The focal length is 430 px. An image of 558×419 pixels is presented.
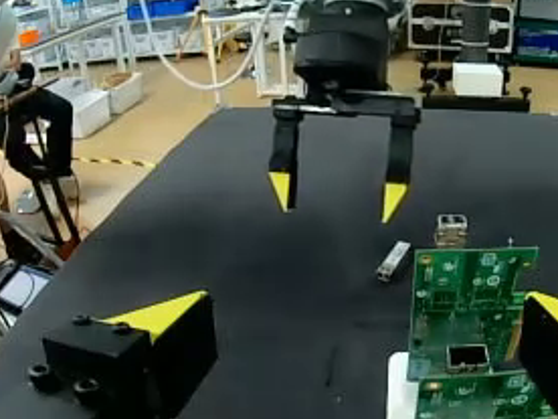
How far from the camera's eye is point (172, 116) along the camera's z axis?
114.50 inches

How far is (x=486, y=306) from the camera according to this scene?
0.706ft

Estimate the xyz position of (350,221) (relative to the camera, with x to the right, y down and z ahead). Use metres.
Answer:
(0.081, 0.014, 0.479)

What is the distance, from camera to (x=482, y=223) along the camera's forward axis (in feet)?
1.433

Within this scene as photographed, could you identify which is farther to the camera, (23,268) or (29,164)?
(29,164)

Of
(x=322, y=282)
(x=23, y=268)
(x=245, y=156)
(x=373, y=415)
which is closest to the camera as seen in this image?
(x=373, y=415)

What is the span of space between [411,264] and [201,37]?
4.149 metres

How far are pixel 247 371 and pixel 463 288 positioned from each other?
0.634 feet

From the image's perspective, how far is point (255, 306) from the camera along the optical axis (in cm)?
38.9

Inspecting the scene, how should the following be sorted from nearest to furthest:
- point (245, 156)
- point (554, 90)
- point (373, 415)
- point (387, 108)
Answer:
1. point (373, 415)
2. point (387, 108)
3. point (245, 156)
4. point (554, 90)

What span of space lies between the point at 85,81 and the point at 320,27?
345.5 cm

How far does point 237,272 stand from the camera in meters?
0.431

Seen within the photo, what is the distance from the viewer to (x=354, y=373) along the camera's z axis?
31.3 centimetres

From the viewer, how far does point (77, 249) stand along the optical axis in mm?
487

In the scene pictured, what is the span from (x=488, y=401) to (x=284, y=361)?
0.677ft

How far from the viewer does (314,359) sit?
0.330m

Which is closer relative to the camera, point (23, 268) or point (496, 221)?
point (496, 221)

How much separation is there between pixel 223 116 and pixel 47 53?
522.3 centimetres

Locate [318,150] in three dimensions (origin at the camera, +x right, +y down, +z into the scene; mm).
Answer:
(58, -87, 628)

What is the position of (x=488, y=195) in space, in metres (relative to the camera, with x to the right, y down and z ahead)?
(0.254, -0.013, 0.477)

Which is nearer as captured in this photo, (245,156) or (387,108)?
(387,108)

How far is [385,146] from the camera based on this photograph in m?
0.612

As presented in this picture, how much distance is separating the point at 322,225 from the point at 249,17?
79.76 inches
